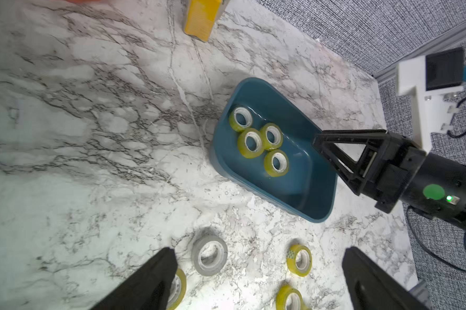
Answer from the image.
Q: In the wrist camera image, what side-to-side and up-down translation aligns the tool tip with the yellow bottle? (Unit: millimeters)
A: 78 to the left, 152 up
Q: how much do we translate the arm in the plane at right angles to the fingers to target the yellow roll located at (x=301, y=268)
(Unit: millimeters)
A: 80 to the right, 226 down
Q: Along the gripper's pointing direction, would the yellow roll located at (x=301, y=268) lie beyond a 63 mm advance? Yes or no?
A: yes
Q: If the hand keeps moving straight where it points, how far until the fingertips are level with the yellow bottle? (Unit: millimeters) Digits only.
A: 257
